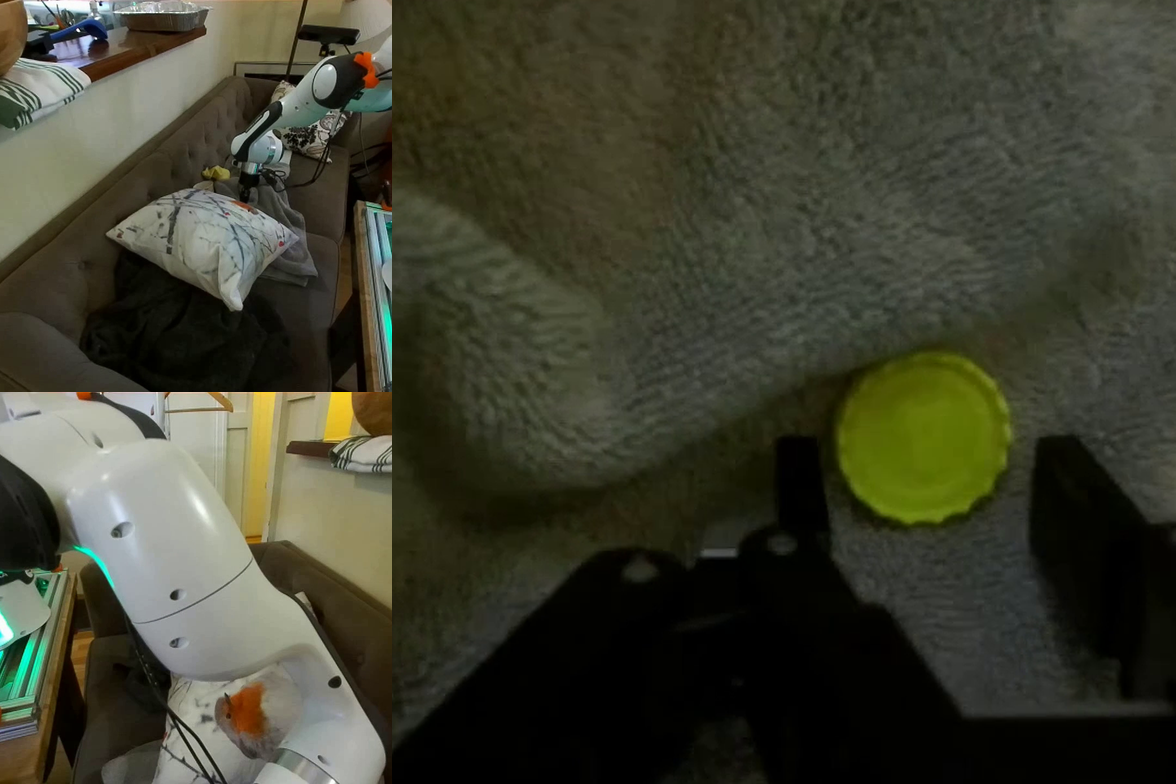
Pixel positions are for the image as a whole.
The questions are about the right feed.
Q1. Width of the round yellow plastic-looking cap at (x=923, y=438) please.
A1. 3.1 centimeters

